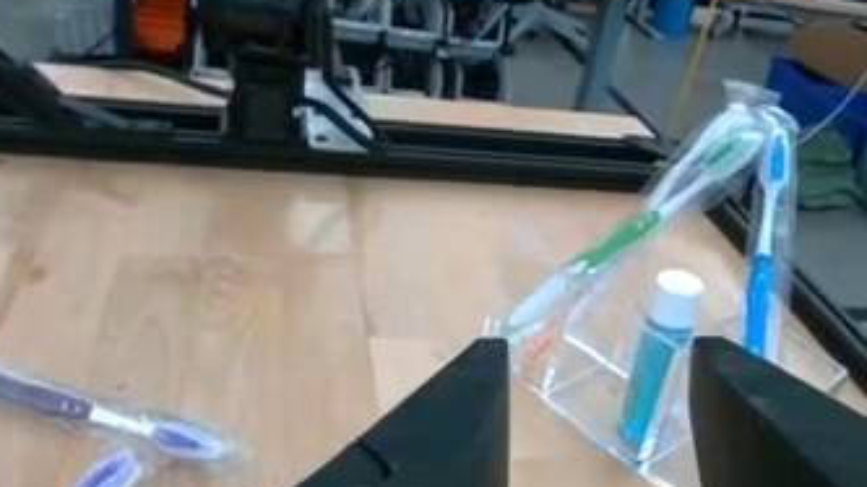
For the fingers to line up with the teal white-capped tube at column 673, row 316, the hand should shift 6.3 cm to the right.
Ignoring sideways offset, the teal white-capped tube at column 673, row 316 is ahead of the fingertips along the gripper's pointing direction by 26.0 cm.
